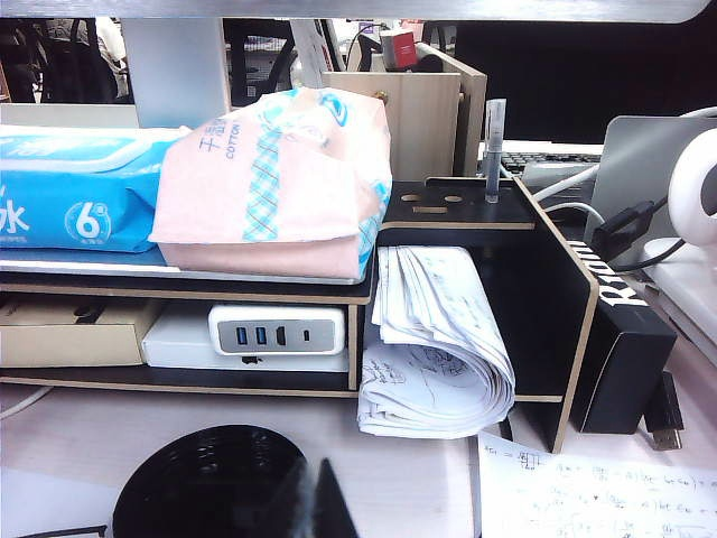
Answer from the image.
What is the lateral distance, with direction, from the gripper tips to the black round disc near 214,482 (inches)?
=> Left: 3.2 inches.
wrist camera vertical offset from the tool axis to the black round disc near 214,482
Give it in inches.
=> Down: 7.2 inches.
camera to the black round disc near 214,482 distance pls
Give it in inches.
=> Roughly 11.8 inches.
